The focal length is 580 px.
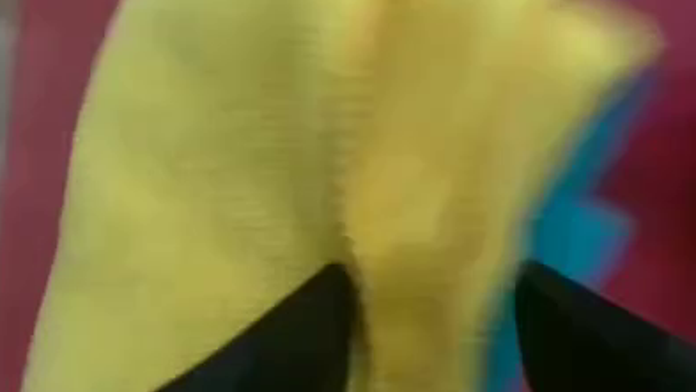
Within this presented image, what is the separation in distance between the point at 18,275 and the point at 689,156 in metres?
0.24

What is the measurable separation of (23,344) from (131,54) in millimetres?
166

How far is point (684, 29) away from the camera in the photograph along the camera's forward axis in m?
0.16

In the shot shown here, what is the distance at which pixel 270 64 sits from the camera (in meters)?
0.11

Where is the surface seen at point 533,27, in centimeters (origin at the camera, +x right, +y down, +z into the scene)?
(3.3, -3.0, 9.9)

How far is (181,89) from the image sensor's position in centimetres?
12.2

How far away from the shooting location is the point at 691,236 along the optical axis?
0.559 ft

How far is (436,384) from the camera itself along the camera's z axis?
0.345 ft

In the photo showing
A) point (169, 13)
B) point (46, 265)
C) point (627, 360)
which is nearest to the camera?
point (627, 360)

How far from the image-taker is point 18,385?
0.24 metres

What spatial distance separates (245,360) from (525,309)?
5.0 cm

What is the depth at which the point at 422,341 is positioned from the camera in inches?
4.10

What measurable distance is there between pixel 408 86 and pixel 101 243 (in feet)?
0.25

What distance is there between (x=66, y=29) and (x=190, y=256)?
0.417 ft

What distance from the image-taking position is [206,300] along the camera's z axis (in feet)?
0.41

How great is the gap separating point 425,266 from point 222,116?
0.05 m

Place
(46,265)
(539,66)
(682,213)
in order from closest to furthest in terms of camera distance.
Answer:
(539,66), (682,213), (46,265)

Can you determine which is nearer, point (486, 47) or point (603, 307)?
point (603, 307)

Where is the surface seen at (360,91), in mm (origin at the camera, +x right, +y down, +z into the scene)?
(2, -19, 103)

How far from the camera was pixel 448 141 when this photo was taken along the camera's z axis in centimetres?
10.4

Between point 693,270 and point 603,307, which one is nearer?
point 603,307

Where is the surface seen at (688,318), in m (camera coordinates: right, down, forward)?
(0.107, 0.038, 0.174)
